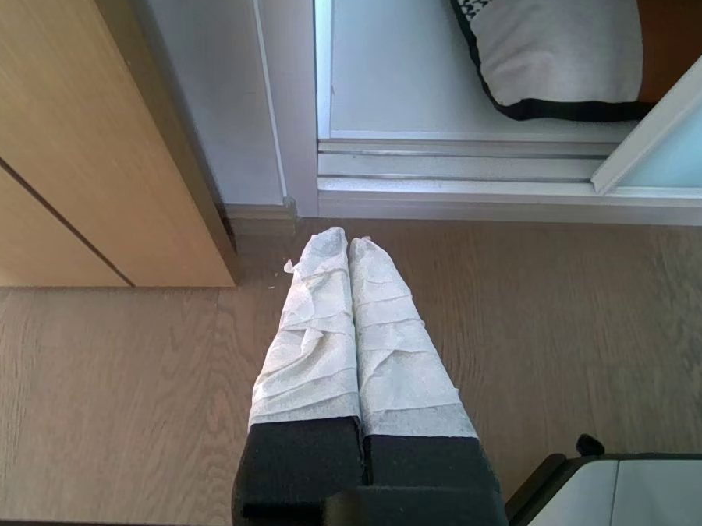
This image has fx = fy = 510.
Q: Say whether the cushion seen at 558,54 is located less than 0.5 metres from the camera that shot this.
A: No.
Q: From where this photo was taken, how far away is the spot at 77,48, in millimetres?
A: It's 314 millimetres away.
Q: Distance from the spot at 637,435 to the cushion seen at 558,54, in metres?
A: About 0.526 metres apart.
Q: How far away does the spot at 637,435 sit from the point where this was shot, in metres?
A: Roughly 0.735 metres.
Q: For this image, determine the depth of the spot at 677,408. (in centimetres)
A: Maybe 75.3 centimetres.
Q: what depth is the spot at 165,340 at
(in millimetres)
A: The camera is 739 millimetres from the spot at 165,340.
